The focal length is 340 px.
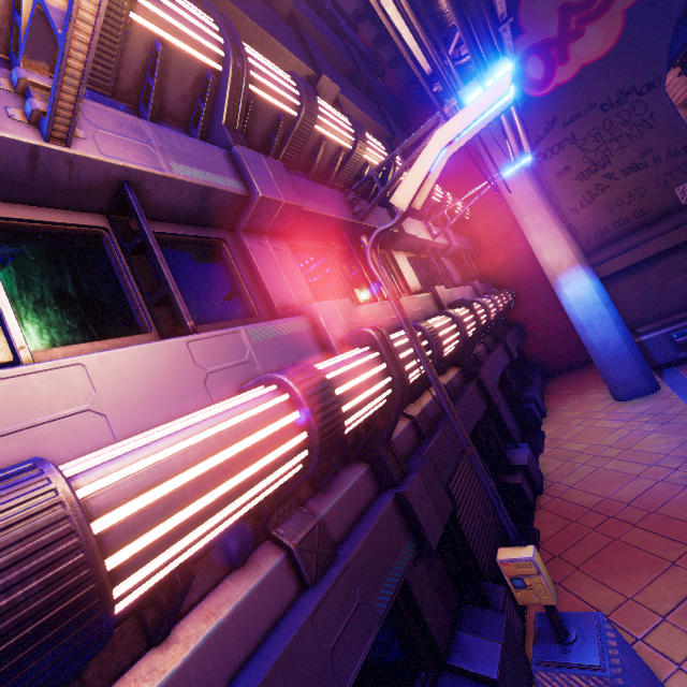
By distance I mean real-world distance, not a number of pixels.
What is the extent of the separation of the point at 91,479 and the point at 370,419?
3.05m

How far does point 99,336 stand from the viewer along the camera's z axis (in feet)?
9.80

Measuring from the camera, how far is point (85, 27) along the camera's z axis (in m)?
2.23

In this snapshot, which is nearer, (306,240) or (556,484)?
(306,240)

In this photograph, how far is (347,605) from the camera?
2896 millimetres

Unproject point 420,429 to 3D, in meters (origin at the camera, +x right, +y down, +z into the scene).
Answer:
(1.25, 1.41, 5.61)

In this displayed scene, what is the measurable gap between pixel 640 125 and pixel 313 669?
17.4 meters

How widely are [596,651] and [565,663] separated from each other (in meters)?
0.32

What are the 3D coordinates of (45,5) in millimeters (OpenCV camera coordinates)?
(-1956, -2217, 2256)

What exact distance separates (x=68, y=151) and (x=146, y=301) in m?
1.27

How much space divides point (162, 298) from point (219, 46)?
11.4ft

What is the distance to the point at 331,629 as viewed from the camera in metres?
2.70

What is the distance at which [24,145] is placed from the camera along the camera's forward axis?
2508mm

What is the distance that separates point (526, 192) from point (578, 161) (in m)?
2.61

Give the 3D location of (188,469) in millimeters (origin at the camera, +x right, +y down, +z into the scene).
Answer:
(-838, 681, 1855)

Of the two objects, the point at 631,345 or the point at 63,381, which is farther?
the point at 631,345

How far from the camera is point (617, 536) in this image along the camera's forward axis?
5840 millimetres

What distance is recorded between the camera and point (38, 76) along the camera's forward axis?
2.60 meters

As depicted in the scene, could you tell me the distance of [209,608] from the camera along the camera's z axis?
248 cm

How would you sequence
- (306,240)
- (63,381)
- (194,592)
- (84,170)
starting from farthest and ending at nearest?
(306,240), (84,170), (194,592), (63,381)

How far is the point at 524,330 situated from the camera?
664 inches

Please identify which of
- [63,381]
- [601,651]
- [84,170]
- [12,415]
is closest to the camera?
[12,415]

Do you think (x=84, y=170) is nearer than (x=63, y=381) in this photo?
No
